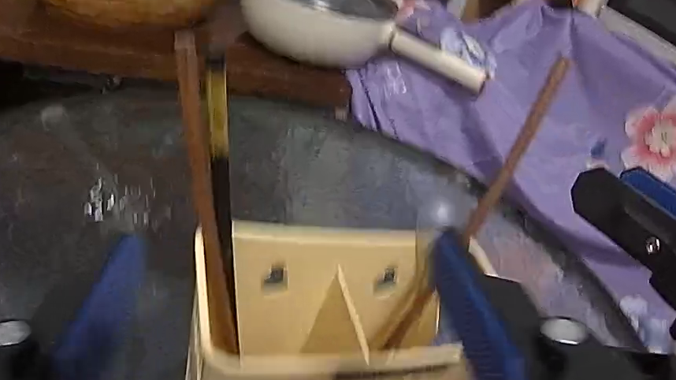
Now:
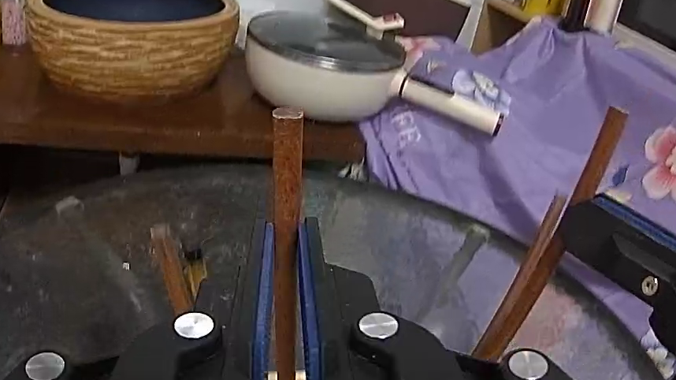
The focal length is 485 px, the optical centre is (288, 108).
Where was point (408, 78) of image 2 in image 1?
[398, 29]
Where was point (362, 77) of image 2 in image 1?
[353, 24]
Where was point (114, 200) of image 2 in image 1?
[99, 114]
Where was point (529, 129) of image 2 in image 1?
[513, 94]
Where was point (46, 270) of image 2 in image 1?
[26, 171]
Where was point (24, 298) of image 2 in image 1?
[2, 195]
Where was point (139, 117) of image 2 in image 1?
[130, 42]
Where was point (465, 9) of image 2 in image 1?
out of view
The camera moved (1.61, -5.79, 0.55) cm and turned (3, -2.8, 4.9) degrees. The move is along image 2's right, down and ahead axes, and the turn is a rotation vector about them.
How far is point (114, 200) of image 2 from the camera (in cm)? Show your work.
Match in image 1: (99, 114)
Lens distortion: too large to triangulate
Depth ~ 54.2 cm
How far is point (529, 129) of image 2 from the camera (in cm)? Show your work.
Match in image 1: (513, 94)
Lens distortion: too large to triangulate
Depth ~ 79.4 cm
